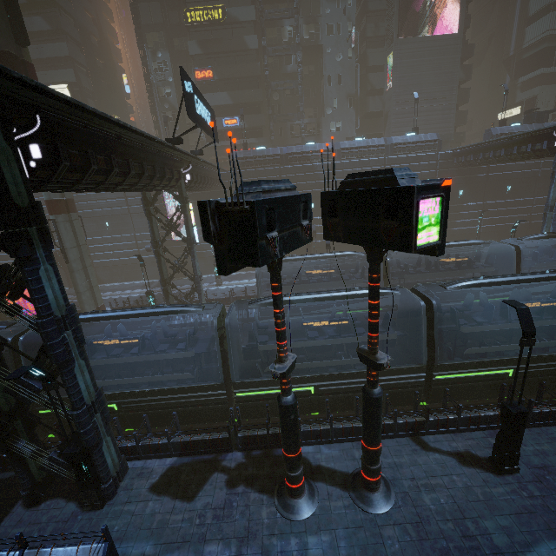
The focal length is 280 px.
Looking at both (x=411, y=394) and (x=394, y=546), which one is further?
(x=411, y=394)

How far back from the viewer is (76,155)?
851 cm

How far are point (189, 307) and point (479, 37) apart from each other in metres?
83.4

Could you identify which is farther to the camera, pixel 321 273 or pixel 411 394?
pixel 321 273

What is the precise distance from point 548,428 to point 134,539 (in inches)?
581

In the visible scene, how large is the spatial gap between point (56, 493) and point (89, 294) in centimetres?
1655

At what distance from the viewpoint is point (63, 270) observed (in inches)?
1331

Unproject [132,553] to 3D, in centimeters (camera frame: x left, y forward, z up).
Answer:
(412, 787, -781)

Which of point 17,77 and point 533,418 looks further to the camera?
point 533,418

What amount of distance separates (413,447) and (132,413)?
11.3 metres

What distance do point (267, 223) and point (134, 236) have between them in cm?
3328

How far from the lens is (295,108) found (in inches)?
1663

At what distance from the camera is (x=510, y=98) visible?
52562 millimetres

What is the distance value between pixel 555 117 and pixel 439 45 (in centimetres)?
2873

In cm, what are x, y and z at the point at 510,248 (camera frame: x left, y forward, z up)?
(-1467, 1755, 189)

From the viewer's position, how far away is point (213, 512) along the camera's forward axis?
28.6 feet

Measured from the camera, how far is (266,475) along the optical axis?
31.8 ft

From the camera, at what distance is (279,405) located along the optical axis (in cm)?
772

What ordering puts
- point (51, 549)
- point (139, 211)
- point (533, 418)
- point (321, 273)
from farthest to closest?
point (139, 211)
point (321, 273)
point (533, 418)
point (51, 549)

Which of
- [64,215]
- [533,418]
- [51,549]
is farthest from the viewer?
[64,215]

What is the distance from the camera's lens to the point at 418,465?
958 cm

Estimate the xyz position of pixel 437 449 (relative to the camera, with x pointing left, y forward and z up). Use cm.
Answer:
(-577, 1006, -621)

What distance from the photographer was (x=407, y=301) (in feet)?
40.4
